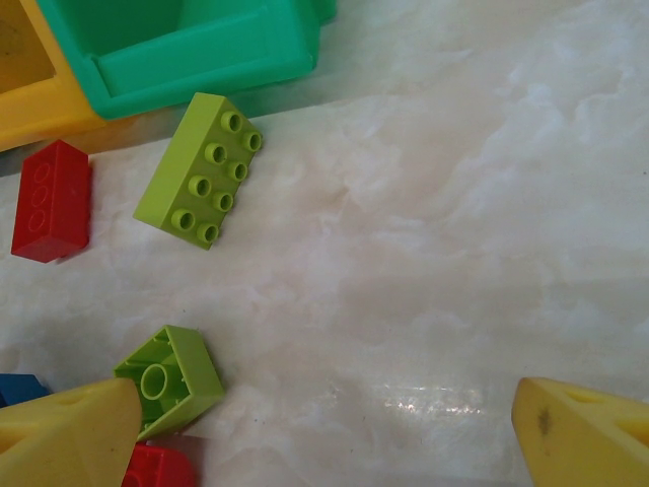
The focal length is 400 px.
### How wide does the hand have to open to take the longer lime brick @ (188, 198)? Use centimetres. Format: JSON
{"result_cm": 3.5}

